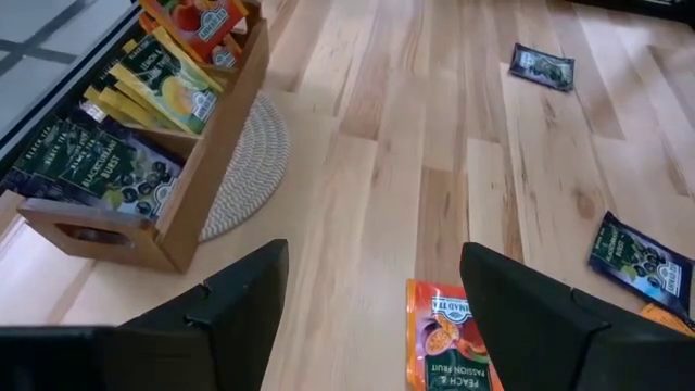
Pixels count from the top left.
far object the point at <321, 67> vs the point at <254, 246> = The point at <321, 67>.
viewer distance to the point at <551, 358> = 68 millimetres.
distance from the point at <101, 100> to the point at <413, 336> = 262 millimetres.
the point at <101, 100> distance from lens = 233 millimetres.
